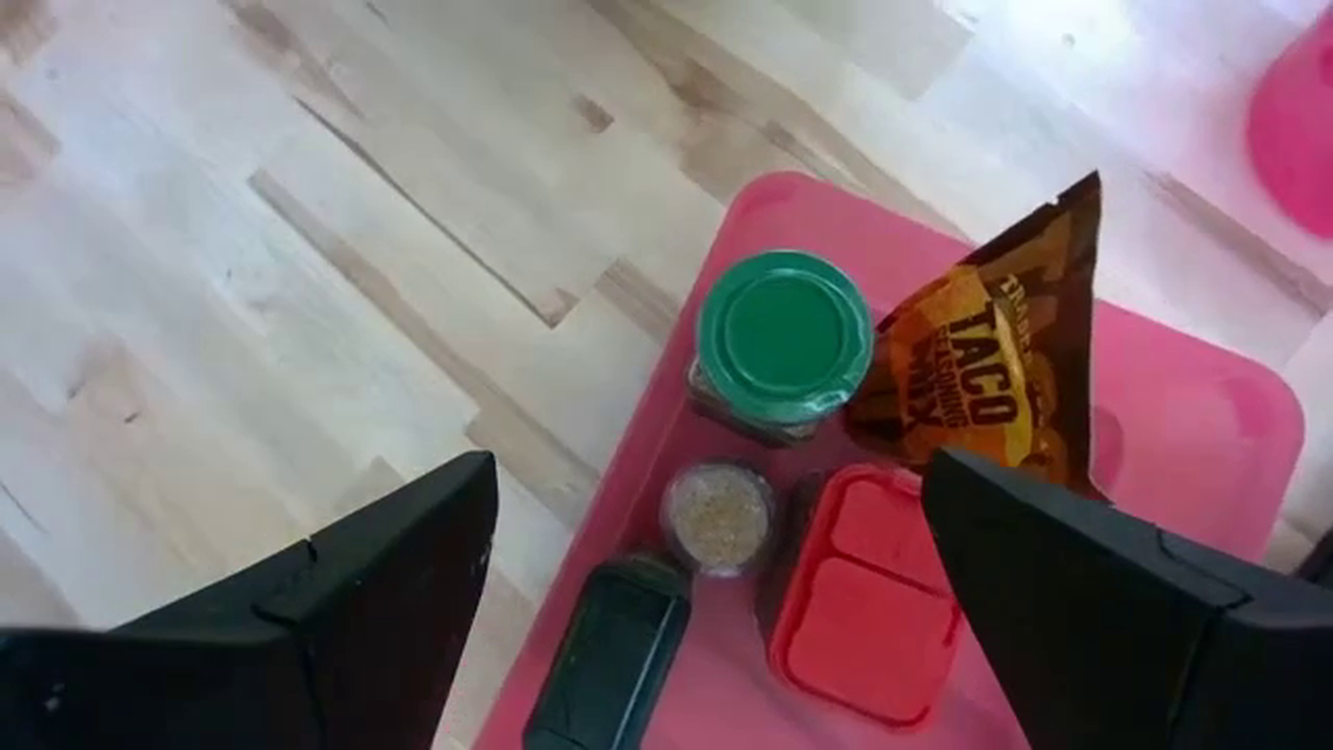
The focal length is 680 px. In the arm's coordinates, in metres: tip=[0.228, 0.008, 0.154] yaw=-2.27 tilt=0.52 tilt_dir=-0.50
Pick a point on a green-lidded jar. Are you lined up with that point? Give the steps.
Green-lidded jar: pixel (782, 338)
Spot straight below the gripper: (737, 480)
Gap right in the image ≈ 0.012 m
Gap up in the image ≈ 0.036 m
Image right, in the arm's axes = (cos(yaw), sin(yaw)) = (cos(-2.27), sin(-2.27)) = (-0.644, -0.765)
Image up, in the arm's axes = (-sin(yaw), cos(yaw)) = (0.765, -0.644)
Move = gap right × image right + gap up × image up = 0.012 × (-0.644, -0.765) + 0.036 × (0.765, -0.644) = (0.020, -0.032) m
Goal = tip + move = (0.228, 0.008) + (0.020, -0.032) = (0.248, -0.024) m
Distance to move = √(0.020² + (-0.032)²) = 0.038 m
Lined up (within 0.02 m)? 0.038 ≥ 0.02, so no
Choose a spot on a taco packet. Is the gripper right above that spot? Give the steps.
Taco packet: pixel (990, 355)
Spot straight below the gripper: (737, 480)
Gap right in the image ≈ 0.073 m
Gap up in the image ≈ 0.036 m
Image right, in the arm's axes = (cos(yaw), sin(yaw)) = (cos(-2.27), sin(-2.27)) = (-0.644, -0.765)
Image up, in the arm's axes = (-sin(yaw), cos(yaw)) = (0.765, -0.644)
Move = gap right × image right + gap up × image up = 0.073 × (-0.644, -0.765) + 0.036 × (0.765, -0.644) = (-0.019, -0.079) m
Goal = tip + move = (0.228, 0.008) + (-0.019, -0.079) = (0.209, -0.071) m
Distance to move = √((-0.019)² + (-0.079)²) = 0.081 m
Lined up (within 0.02 m)? 0.081 ≥ 0.02, so no
